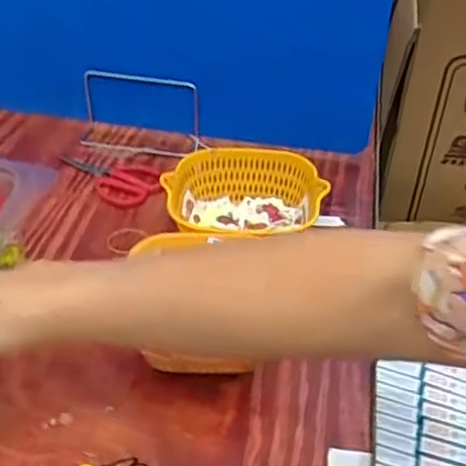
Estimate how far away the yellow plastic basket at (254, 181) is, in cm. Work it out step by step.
Edge pixels: (160, 185), (330, 185)
Actual size ≈ 17.4 cm
Size in the image = 330 - 160 = 170 px
Focal length ≈ 610 px
Depth = focal length * actual size / size in the image = 610 * 17.4 / 170 = 62.4 cm
